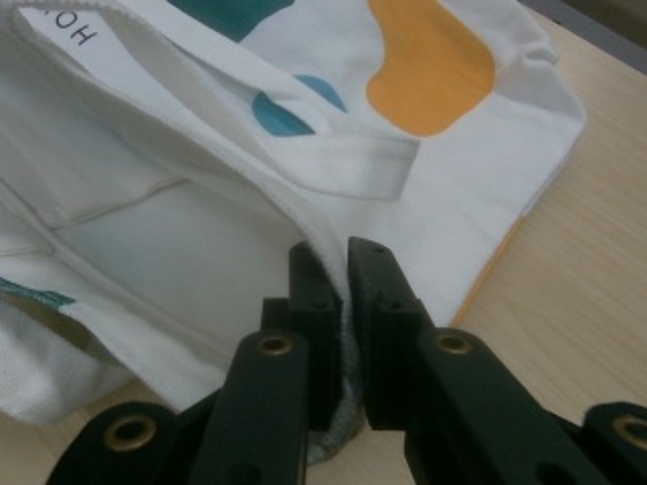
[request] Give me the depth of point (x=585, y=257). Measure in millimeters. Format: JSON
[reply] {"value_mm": 259}
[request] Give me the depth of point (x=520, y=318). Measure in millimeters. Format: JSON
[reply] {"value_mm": 222}
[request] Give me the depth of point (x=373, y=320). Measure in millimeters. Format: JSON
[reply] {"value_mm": 77}
